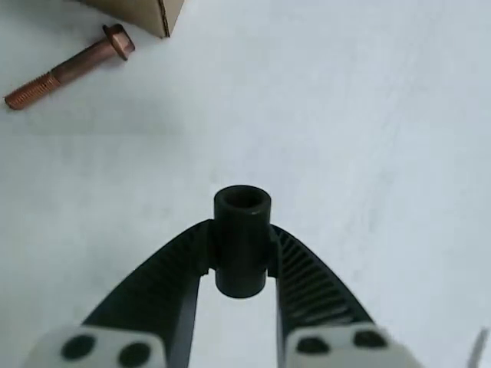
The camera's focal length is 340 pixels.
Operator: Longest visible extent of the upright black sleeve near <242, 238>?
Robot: 43 millimetres
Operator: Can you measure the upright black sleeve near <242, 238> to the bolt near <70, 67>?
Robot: 148 millimetres
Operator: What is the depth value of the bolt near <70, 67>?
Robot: 192 millimetres
